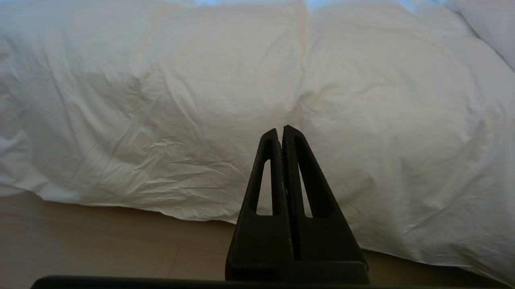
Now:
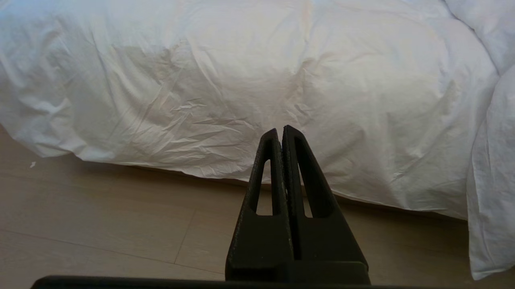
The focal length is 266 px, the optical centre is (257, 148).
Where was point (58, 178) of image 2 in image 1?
[25, 210]
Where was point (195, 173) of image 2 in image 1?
[176, 214]
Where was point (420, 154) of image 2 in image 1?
[440, 205]
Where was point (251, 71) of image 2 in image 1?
[237, 106]
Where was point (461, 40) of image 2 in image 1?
[489, 68]
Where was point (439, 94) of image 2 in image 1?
[466, 137]
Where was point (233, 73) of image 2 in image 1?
[215, 108]
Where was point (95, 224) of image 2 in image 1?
[63, 267]
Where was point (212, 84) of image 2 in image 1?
[190, 120]
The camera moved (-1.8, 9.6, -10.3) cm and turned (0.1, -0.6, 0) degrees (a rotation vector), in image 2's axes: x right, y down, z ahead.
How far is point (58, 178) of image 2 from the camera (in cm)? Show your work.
In image 1: (25, 210)
Lens distortion: small
Without the rotation = (25, 210) rotated by (-0.1, 0.6, 0) degrees = (30, 210)
Parallax in y = 210 - 178 = 32 px
Pixels from centre = 210 - 148 = 62 px
Depth = (focal length * move down - pixels from centre * move ahead) / parallax = (266 * 9.6 - 62 * (-10.3)) / 32 = (2553.6 - (-638.6)) / 32 = 3192.2 / 32 = 99.8 cm
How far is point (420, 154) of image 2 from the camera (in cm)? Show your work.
In image 1: (440, 205)
Lens distortion: small
Without the rotation = (440, 205) rotated by (-0.1, 0.6, 0) degrees = (444, 206)
Parallax in y = 206 - 154 = 52 px
Pixels from centre = 206 - 148 = 58 px
Depth = (focal length * move down - pixels from centre * move ahead) / parallax = (266 * 9.6 - 58 * (-10.3)) / 52 = (2553.6 - (-597.4)) / 52 = 3151 / 52 = 60.6 cm
